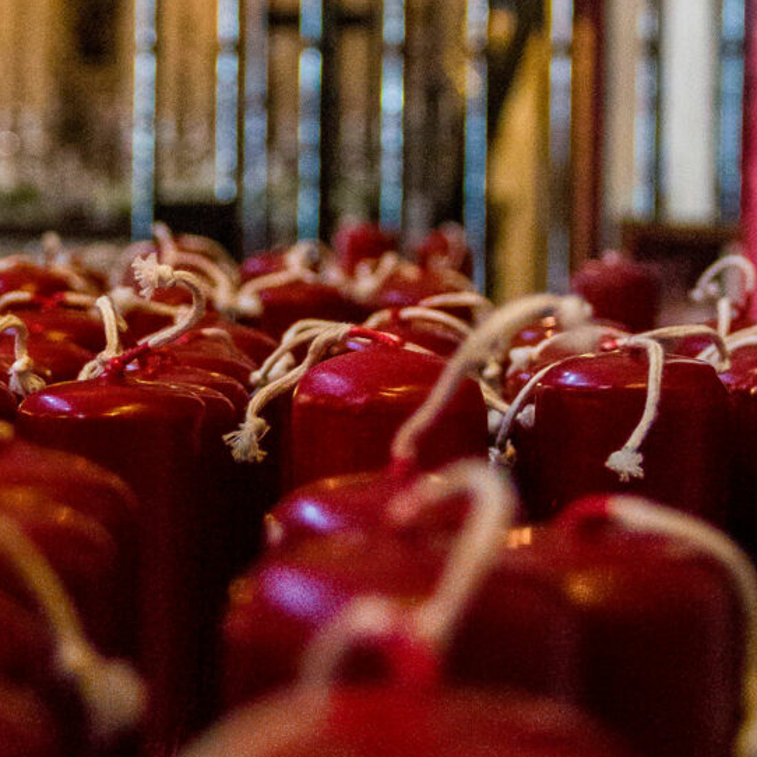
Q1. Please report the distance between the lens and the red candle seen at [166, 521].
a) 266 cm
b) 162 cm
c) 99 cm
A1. c)

